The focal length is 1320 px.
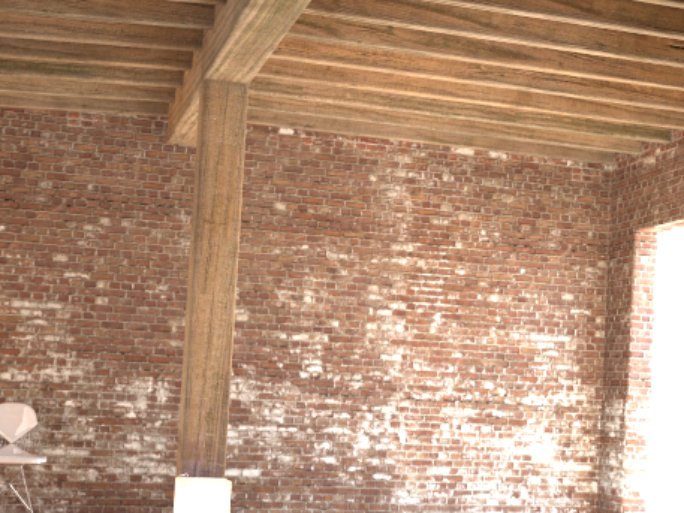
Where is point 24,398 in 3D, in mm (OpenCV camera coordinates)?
(-2554, 1168, 11088)

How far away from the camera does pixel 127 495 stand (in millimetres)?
11195

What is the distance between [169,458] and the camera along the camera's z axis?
37.1ft

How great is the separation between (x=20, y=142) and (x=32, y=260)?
97 cm

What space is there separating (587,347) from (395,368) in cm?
188

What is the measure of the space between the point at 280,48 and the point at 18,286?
10.9 ft

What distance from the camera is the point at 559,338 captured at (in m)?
12.2

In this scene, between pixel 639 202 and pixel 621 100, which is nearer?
pixel 621 100

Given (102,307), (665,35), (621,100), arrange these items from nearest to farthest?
1. (665,35)
2. (621,100)
3. (102,307)

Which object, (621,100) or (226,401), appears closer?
(226,401)

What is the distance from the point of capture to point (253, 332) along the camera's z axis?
11551 millimetres

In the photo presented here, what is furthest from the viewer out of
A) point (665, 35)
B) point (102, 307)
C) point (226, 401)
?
point (102, 307)

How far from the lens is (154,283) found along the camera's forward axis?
11408 millimetres

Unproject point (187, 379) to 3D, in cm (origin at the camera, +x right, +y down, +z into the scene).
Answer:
(-99, 81, 877)

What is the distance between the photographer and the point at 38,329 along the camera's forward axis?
11161 mm

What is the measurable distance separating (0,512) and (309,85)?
13.9 ft

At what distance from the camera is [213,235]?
8898 millimetres

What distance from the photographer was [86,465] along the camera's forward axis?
439 inches

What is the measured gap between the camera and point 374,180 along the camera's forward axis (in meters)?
11.9

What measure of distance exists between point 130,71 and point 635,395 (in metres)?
5.17

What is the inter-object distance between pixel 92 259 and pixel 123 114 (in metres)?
1.25

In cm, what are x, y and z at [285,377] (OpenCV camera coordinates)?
(-48, 106, 1157)

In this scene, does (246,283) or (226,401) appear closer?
(226,401)
